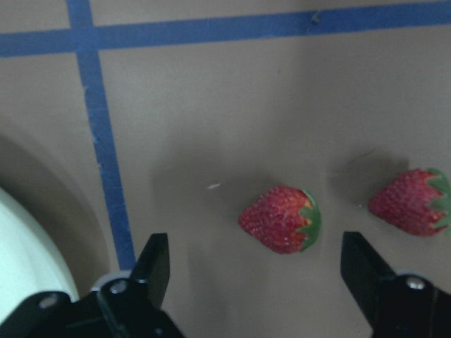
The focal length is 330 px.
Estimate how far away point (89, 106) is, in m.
0.148
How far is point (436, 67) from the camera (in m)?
0.148
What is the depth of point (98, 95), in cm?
14.7
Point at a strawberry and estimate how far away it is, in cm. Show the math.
Pixel: (284, 220)
Opposite edges: (258, 199), (315, 240)
Span in the image = √((315 - 258)² + (240 - 199)²) = 70 px
Actual span ≈ 3.2 cm
Depth = focal length × actual span / span in the image = 330 × 3.2 / 70 = 15.1 cm
